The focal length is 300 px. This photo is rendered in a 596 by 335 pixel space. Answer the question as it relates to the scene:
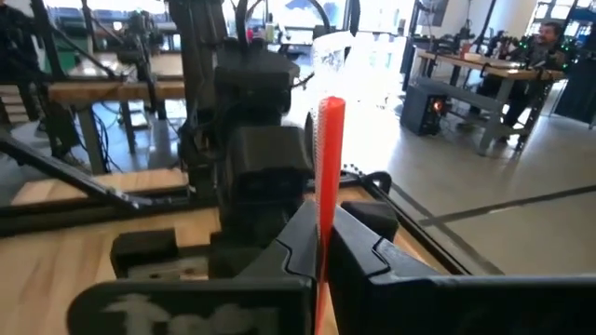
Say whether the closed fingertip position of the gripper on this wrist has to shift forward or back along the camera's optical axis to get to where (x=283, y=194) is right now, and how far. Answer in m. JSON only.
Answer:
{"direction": "forward", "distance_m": 0.091}

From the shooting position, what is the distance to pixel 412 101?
3.45m

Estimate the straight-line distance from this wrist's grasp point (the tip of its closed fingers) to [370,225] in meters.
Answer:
0.11

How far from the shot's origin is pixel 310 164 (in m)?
0.18

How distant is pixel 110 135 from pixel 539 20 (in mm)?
4560

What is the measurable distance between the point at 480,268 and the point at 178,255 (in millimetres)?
1943

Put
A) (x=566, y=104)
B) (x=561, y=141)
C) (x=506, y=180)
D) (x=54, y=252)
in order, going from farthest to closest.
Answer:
(x=566, y=104), (x=561, y=141), (x=506, y=180), (x=54, y=252)

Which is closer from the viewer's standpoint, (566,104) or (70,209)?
(70,209)

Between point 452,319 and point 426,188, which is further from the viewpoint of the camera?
point 426,188

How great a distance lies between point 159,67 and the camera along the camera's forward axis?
5.469 feet

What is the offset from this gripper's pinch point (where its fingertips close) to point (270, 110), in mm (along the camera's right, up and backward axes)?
(-30, 60, -118)

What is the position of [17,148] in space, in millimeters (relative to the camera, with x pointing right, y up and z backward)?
(-418, 26, -450)

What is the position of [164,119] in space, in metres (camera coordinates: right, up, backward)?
(-1.120, 0.396, -2.577)

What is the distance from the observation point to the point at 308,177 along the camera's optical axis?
0.19 meters

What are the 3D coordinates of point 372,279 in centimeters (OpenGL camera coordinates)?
(1.5, -2.3, -6.1)

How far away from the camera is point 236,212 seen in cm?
19.6

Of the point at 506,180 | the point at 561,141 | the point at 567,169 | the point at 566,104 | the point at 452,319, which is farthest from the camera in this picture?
the point at 566,104

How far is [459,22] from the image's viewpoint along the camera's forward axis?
11.783 ft

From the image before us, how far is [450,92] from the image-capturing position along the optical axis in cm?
321.2

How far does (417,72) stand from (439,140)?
3.525ft

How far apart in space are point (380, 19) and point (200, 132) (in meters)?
4.79

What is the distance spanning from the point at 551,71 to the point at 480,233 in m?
1.98

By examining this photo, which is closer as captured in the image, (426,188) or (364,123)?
(426,188)

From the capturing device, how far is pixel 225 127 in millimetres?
229

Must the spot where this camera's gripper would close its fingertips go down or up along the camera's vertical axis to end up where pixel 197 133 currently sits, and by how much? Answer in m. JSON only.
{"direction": "up", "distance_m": 0.049}

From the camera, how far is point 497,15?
343.7 cm

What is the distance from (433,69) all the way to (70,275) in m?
3.99
